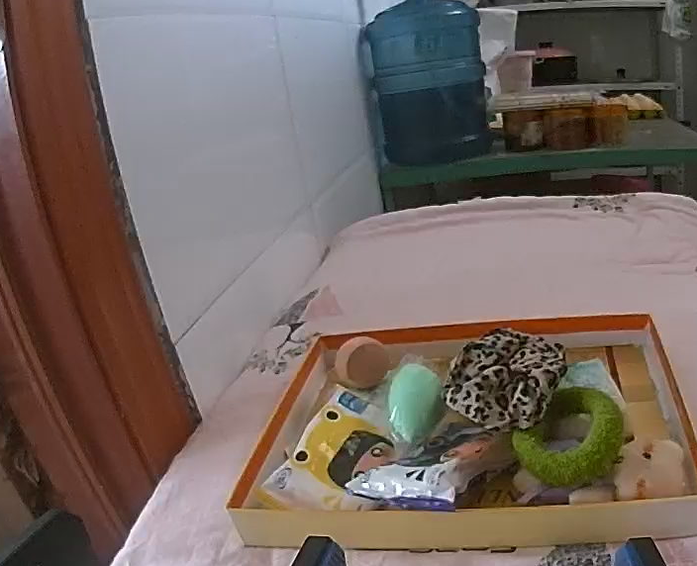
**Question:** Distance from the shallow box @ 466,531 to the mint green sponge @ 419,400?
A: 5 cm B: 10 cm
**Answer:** B

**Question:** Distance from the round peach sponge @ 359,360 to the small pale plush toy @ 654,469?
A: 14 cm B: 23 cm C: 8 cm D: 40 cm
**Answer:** B

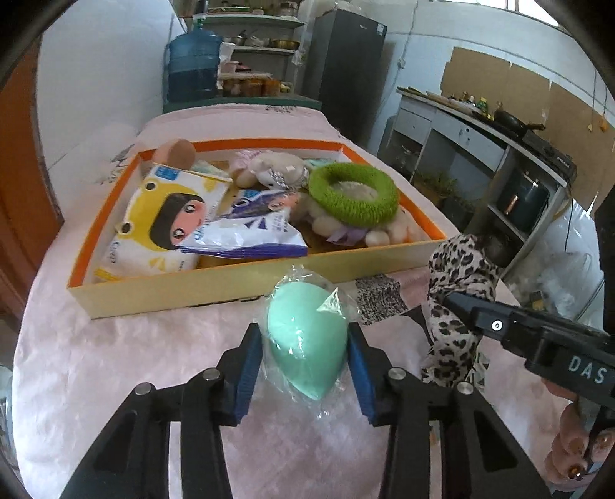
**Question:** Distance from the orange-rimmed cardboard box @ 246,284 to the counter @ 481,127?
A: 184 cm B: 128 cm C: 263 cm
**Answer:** B

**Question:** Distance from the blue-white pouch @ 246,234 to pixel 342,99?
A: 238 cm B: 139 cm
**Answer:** A

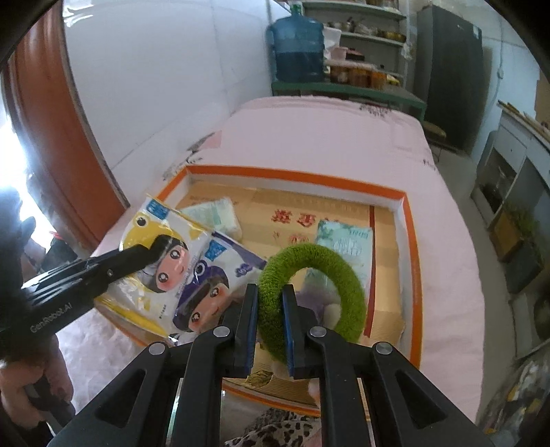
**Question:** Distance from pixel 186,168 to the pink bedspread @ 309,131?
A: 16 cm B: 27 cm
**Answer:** B

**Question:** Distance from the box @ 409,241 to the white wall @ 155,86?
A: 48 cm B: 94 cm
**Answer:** A

